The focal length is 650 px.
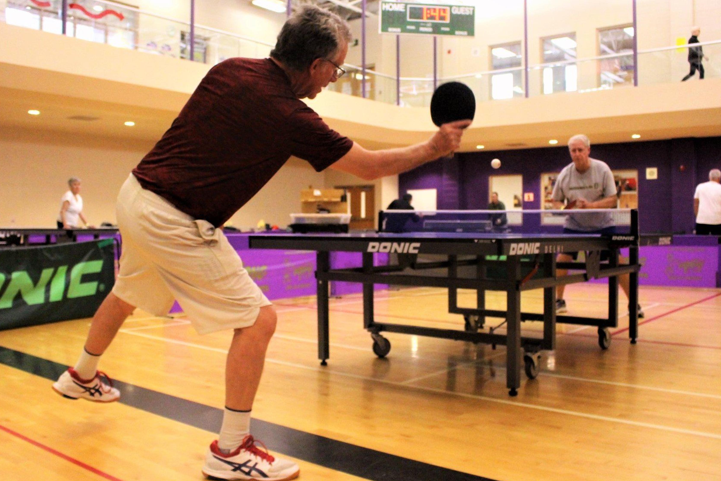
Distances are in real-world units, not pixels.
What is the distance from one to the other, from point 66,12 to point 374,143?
8948mm

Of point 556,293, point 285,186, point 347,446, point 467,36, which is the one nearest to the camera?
point 347,446

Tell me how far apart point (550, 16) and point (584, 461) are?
1761 cm

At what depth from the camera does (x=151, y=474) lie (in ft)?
7.77

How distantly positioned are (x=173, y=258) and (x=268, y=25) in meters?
20.2

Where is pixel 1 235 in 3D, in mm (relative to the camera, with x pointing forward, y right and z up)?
(8825, -4832, 64)

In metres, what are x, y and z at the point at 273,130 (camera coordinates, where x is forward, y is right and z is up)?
(2.21, -0.29, 0.37)

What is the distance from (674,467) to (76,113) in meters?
13.4

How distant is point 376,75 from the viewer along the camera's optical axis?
15780mm

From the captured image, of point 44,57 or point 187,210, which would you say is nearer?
point 187,210

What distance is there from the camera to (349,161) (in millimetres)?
2269

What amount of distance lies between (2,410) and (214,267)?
68.1 inches

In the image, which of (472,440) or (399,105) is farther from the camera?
(399,105)

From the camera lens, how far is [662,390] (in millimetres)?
3630

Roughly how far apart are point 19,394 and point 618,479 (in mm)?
3008

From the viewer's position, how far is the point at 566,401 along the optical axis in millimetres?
3391

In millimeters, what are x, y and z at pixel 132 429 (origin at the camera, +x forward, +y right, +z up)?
(2930, -1019, -843)

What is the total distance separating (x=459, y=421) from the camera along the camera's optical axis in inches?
120

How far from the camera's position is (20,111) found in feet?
43.4

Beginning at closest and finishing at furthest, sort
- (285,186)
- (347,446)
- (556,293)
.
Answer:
(347,446), (556,293), (285,186)

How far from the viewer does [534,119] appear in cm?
1499

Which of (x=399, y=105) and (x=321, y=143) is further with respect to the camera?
(x=399, y=105)

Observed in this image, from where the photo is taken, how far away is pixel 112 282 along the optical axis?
6.90m
